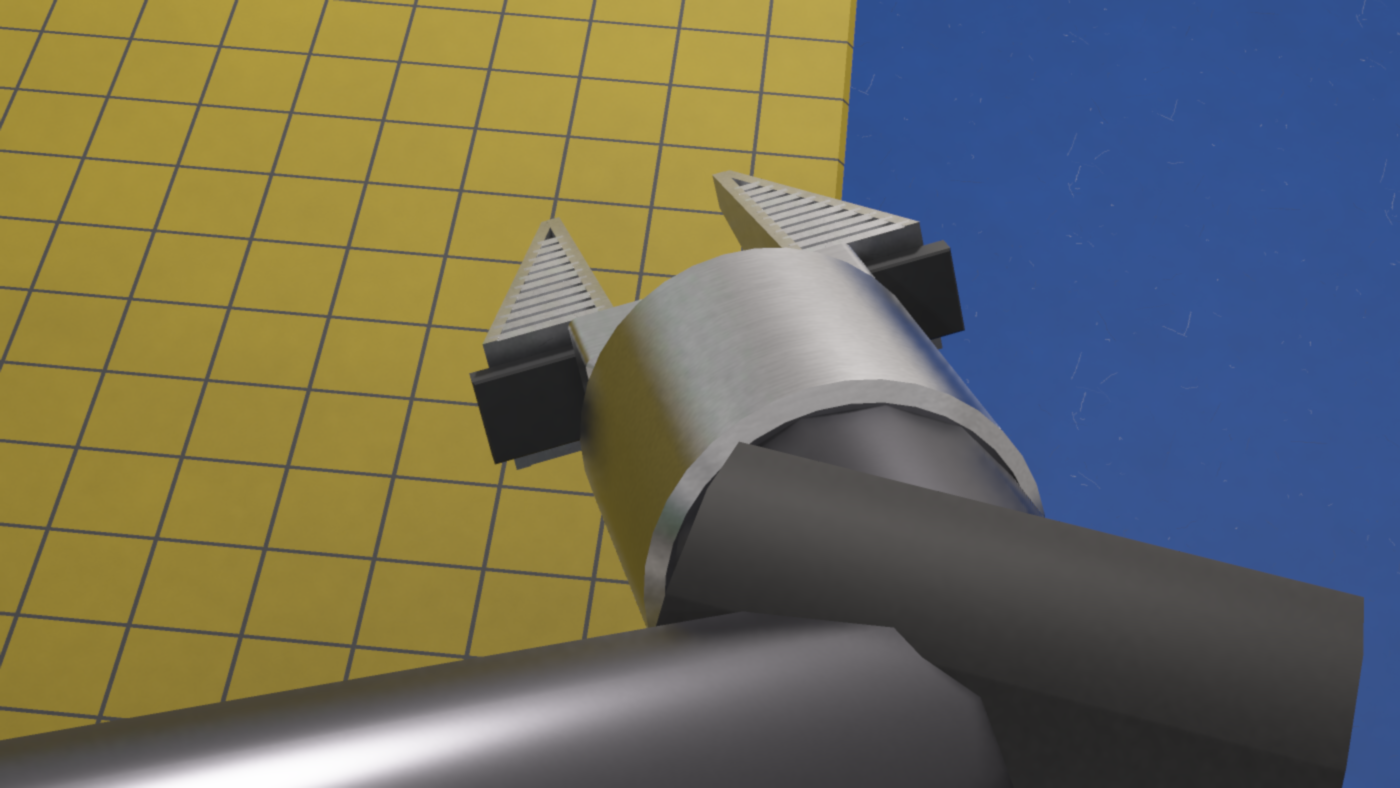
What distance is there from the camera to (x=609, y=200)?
72.9cm

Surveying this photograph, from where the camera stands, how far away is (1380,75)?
75.55 inches

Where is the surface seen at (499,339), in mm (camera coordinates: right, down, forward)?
(-42, -11, 513)

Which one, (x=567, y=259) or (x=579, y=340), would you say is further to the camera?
(x=567, y=259)

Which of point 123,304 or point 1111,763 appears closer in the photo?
point 1111,763

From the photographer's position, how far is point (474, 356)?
0.683 m

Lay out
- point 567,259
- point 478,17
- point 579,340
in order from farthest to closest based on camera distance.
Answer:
point 478,17 > point 567,259 > point 579,340

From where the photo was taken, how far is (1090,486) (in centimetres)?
161.6

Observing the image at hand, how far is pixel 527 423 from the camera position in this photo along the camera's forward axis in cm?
51.5

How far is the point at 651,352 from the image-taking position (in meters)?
0.454

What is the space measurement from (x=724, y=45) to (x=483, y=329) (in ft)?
0.479

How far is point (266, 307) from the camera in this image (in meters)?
0.693

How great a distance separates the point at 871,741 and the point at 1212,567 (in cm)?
6.7

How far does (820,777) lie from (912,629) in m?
0.035

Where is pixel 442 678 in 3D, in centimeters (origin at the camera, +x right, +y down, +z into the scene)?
(-3.1, 3.4, 29.3)

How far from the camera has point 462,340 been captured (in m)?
0.687

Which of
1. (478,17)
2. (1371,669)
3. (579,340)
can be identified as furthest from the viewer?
(1371,669)

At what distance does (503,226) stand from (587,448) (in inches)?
10.07

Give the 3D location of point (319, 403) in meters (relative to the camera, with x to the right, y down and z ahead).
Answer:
(-0.103, 0.003, 0.669)

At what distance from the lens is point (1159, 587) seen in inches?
13.35

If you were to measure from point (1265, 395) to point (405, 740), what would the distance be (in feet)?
4.806

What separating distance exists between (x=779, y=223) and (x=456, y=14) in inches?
10.66
